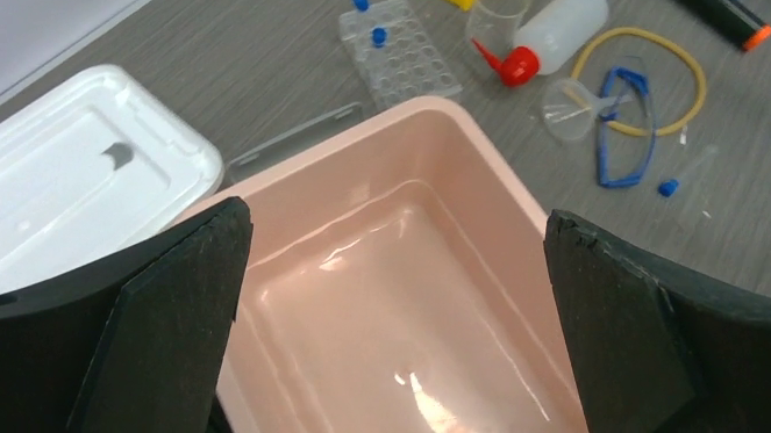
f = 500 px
Coming at the squeeze bottle at 549,38 from the side opposite the blue cap at 669,186: is that the left or right in the camera image?
left
Swiping the blue cap at 669,186 toward the gripper: left or right, from the camera's view?
left
A caption banner slides in from one edge of the photo. From which edge, bottom or top, must it come to cover the blue cap at 669,186 before the squeeze bottle at 549,38?
bottom
After spinning the image half a turn, is the squeeze bottle at 549,38 on the left-hand side?
yes
